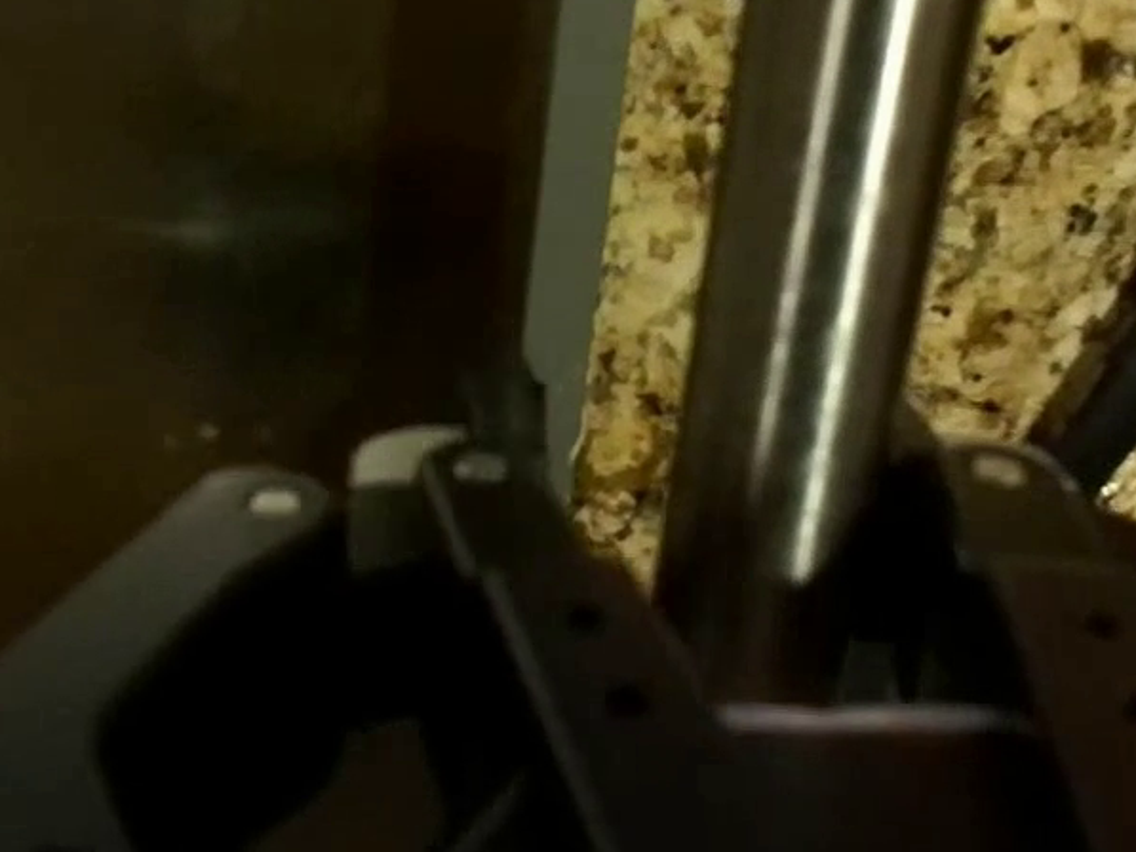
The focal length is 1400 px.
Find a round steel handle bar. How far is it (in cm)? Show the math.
Location: (859, 65)
Endpoints: (728, 123), (945, 162)
Apparent size = sqrt((945 - 728)^2 + (162 - 123)^2) = 220 px
Physical size ≈ 1.9 cm
Distance = focal length * physical size / apparent size = 1400 * 1.9 / 220 = 12.1 cm
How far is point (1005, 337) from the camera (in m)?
0.369
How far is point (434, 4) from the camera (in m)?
0.171
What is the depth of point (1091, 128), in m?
0.352
